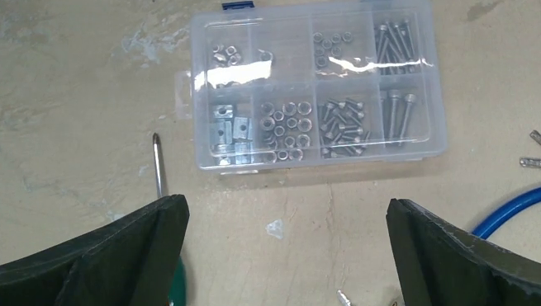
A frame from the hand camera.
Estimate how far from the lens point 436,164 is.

Point 436,164 sits about 30.6 centimetres away.

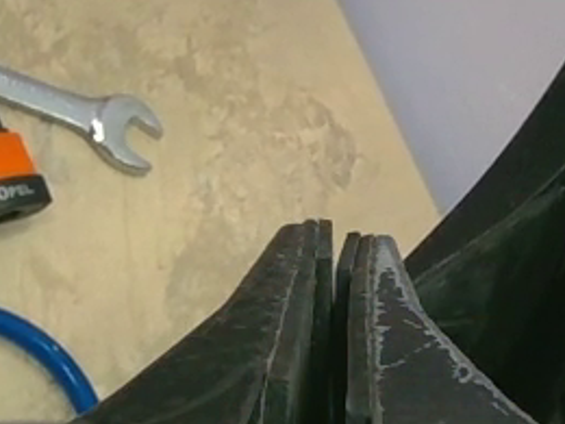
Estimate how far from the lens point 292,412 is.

Point 292,412 sits about 8.8 centimetres away.

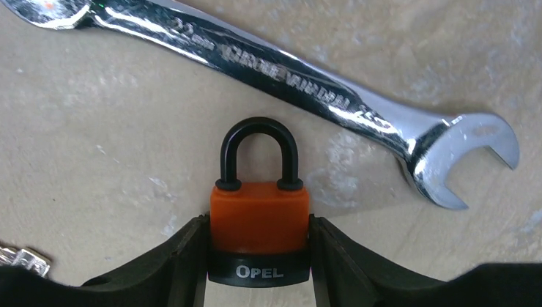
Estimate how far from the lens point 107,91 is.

Point 107,91 sits about 12.9 centimetres away.

